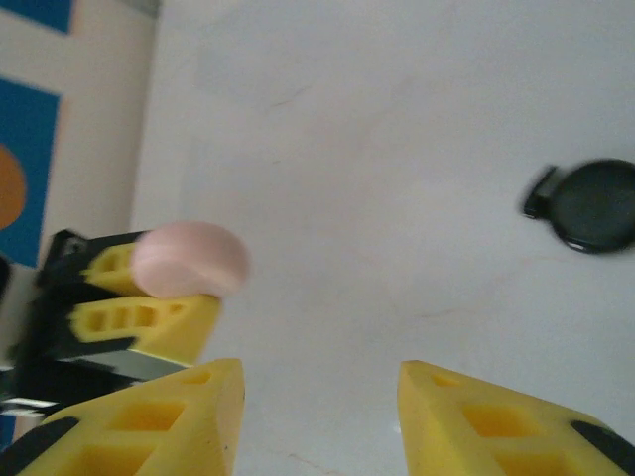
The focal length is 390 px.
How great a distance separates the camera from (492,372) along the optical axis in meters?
0.236

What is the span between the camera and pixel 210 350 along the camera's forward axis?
47.2cm

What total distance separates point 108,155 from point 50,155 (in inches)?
3.85

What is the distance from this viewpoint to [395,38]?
0.319 meters

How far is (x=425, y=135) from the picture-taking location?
0.289 m

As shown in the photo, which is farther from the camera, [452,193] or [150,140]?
[150,140]

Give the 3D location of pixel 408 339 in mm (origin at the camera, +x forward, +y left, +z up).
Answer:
(280, -68, -75)

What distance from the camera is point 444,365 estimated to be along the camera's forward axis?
25.8 centimetres

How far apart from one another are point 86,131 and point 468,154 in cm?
72.5

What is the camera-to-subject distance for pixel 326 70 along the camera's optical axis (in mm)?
376

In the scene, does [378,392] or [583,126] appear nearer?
[583,126]

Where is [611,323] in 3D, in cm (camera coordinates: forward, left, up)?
(19.7, -15.2, -4.5)

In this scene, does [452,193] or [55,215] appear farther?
[55,215]

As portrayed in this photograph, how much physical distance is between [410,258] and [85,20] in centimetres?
78.3

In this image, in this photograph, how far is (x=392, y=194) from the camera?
304 millimetres

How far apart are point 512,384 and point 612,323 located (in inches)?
2.50

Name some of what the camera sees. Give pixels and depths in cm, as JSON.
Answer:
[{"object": "case", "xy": [189, 258], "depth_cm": 15.3}, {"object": "black disc", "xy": [595, 203], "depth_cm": 19.2}]

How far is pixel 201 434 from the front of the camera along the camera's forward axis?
6.4 centimetres
